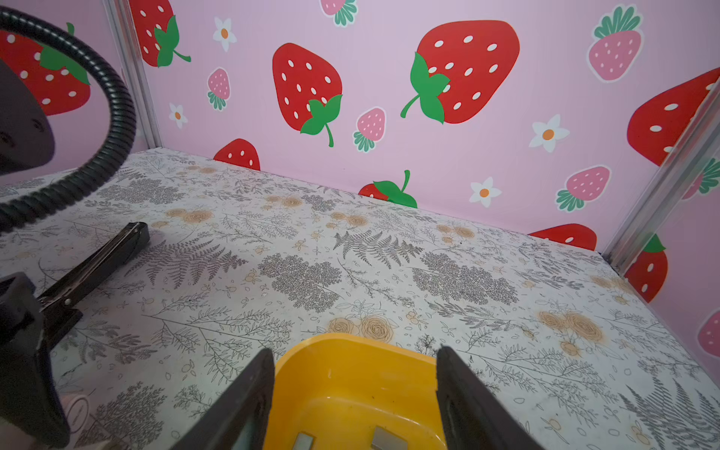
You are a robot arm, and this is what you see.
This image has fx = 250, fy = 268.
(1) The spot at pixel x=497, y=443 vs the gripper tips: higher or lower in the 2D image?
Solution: lower
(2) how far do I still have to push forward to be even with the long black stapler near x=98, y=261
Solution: 0.189 m
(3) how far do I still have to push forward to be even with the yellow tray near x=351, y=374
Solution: 0.073 m
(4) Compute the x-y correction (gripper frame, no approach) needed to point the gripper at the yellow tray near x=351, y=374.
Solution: 0.002 m to the left, then 0.118 m down
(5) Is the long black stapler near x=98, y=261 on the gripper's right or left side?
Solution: left
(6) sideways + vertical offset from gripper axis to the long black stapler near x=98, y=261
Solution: 0.305 m to the left, then 0.091 m down
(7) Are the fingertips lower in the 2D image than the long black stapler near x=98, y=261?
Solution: yes
